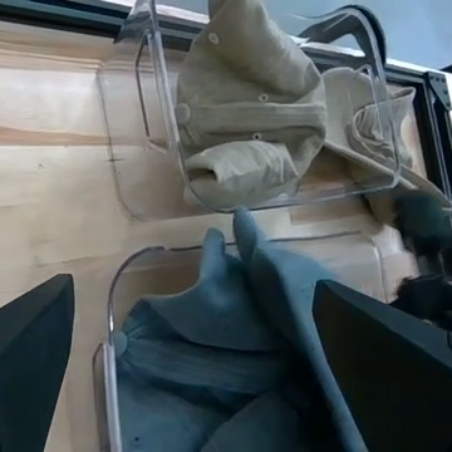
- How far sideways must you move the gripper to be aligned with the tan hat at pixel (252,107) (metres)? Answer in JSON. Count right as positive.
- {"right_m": 0.052}
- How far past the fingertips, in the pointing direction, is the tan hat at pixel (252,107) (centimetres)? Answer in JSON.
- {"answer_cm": 23.9}
